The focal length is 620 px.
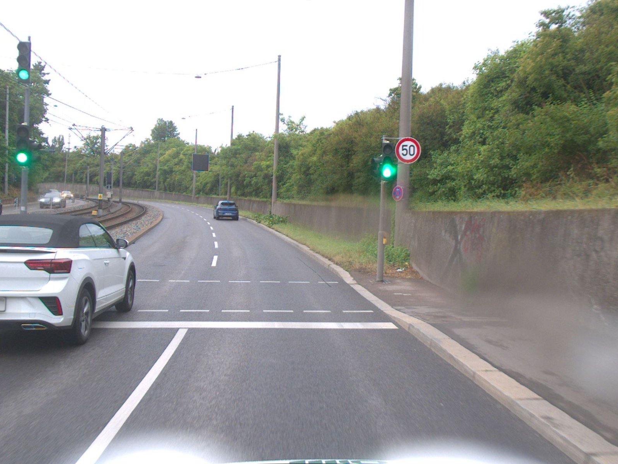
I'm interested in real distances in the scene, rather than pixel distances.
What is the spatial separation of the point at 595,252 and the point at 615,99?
112 inches

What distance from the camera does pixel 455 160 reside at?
640 inches

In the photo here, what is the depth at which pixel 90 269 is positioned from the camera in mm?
7765

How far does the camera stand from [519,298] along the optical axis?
10.1m

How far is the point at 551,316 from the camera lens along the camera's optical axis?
29.4 ft

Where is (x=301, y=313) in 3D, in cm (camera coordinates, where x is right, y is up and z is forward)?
(-13, -128, 1039)

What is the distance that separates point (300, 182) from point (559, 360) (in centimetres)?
3516

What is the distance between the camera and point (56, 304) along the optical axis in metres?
6.52

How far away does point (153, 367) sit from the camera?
6446 mm

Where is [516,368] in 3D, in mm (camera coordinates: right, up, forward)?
(2084, -1305, 6290)

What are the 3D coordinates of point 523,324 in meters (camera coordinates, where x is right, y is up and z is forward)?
(3.04, -1.25, 8.85)

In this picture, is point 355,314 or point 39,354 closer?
point 39,354

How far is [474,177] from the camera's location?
15.7 m

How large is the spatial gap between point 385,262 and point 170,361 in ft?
34.3

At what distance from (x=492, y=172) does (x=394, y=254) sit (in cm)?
361

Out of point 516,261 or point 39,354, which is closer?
point 39,354

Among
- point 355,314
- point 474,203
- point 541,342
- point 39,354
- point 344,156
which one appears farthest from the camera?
point 344,156

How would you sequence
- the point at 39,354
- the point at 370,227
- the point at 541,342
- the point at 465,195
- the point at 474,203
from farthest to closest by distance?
the point at 370,227 > the point at 465,195 > the point at 474,203 > the point at 541,342 > the point at 39,354

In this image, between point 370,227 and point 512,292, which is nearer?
point 512,292

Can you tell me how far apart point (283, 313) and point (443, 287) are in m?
5.04

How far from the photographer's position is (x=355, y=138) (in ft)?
81.8

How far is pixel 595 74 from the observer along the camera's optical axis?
45.4 feet

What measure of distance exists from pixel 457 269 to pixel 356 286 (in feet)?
7.61
